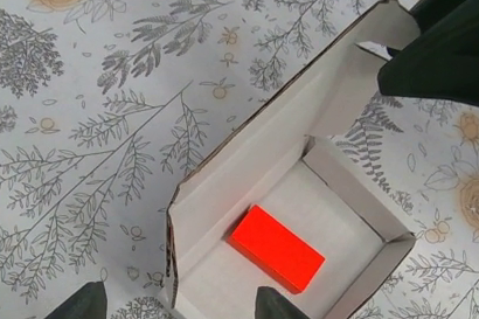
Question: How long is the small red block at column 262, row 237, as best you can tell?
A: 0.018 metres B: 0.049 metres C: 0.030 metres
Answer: B: 0.049 metres

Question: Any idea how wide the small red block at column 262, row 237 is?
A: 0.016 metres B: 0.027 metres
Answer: B: 0.027 metres

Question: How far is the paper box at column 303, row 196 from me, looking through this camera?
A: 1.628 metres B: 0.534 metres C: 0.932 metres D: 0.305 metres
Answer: D: 0.305 metres

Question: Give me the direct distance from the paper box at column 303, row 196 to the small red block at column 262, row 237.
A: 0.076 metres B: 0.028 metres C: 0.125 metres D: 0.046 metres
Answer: D: 0.046 metres

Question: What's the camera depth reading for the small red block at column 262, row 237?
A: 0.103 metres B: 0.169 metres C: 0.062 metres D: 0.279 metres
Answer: D: 0.279 metres

